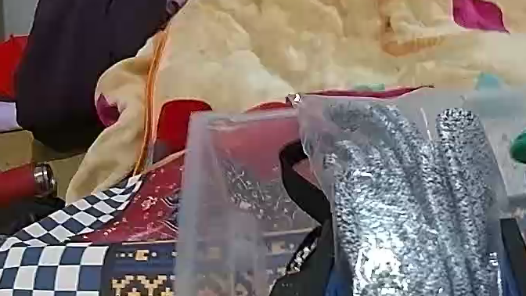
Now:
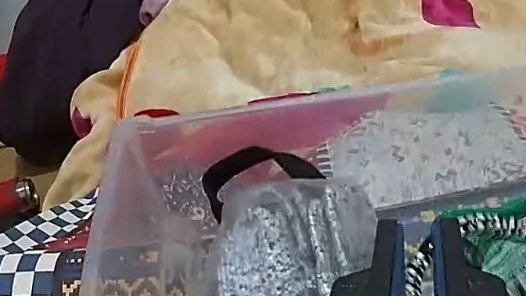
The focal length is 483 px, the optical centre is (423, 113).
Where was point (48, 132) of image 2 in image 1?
[70, 118]
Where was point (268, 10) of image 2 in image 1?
[299, 5]
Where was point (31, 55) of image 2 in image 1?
[55, 39]
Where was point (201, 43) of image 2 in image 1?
[231, 35]
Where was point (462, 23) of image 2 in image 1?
[492, 28]
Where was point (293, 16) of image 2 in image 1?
[325, 12]
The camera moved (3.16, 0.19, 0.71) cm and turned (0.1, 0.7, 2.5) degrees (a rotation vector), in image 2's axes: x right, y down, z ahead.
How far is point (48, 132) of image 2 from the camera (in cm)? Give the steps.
In image 1: (70, 118)
Lens distortion: too large to triangulate
Estimated depth ≈ 55.5 cm
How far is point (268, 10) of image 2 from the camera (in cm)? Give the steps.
In image 1: (299, 5)
Lens distortion: too large to triangulate
Estimated depth ≈ 66.6 cm
